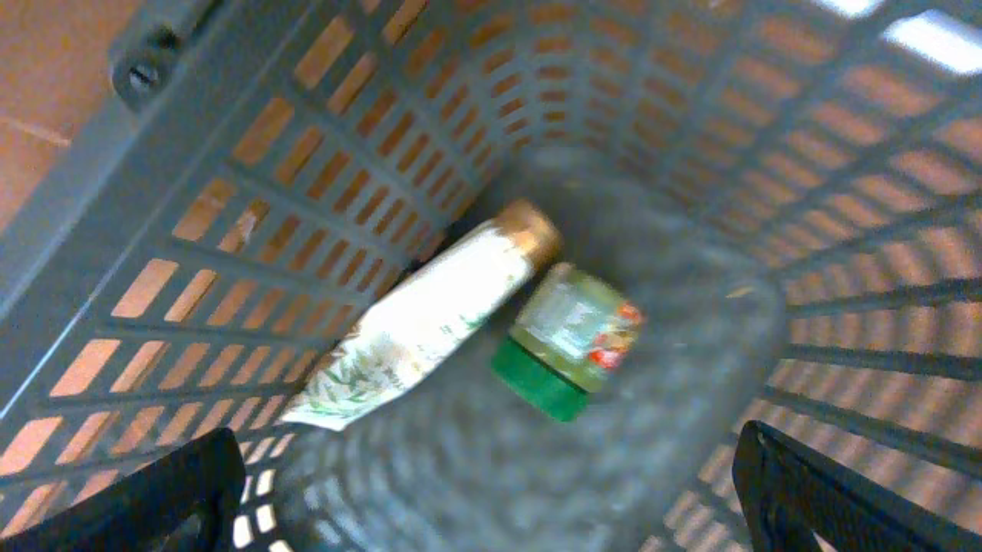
> What's the horizontal offset of the green-capped jar @ <568, 338> from the tool tip in this view (cm)? Just the number. Count right as positive.
+4.5
> I need to line up with the white bottle @ <445, 313>. How far sideways (cm)? Just the number. Use signs: + is right.
-3.1
> Does the TCP fall short of the green-capped jar @ <568, 338> after 10 cm along its heading? Return a boolean.
true
> Report the depth value at the white bottle @ <445, 313>. In cm, please. Just the number.
32.9
